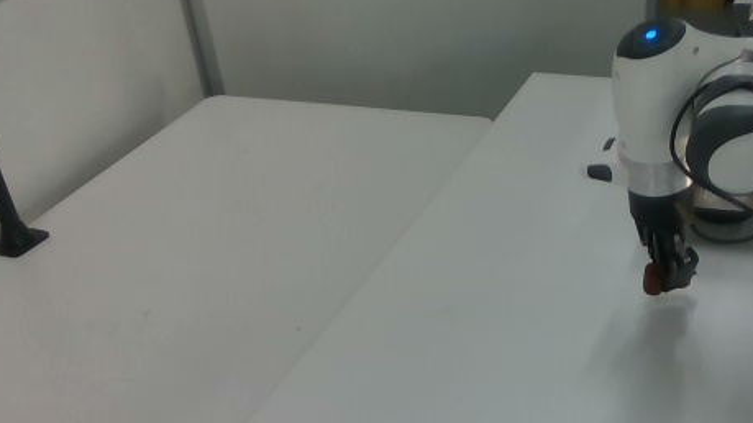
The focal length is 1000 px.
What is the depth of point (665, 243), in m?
1.183
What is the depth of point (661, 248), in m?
1.195
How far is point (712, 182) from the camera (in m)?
0.987
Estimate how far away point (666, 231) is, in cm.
116.3
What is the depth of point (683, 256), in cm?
116.1
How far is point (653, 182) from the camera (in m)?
1.097
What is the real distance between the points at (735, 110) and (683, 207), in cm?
20.1
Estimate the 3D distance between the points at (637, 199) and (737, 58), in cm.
19.9
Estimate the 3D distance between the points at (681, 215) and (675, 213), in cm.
1.1
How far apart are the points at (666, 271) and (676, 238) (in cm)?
6.3
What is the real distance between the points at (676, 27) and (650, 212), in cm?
21.8
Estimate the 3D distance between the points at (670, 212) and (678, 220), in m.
0.018
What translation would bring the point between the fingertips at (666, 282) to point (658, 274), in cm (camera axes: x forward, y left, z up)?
0.5, 1.0, 1.1
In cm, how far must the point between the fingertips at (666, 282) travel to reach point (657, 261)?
3.3
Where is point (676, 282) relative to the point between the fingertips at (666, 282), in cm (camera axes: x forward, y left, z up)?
-3.2, -0.6, -0.2
